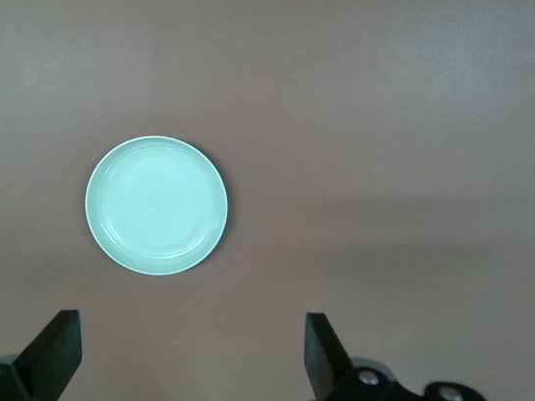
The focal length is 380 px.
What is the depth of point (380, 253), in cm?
56.1
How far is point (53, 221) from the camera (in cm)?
56.6
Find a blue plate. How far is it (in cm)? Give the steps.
Location: (156, 200)
Edges: (85, 205), (227, 205)
Span in pixels = 227 − 85 = 142 px
Actual span ≈ 19.9 cm
Depth = focal length × actual span / span in pixels = 380 × 19.9 / 142 = 53.3 cm
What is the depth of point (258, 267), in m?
0.569
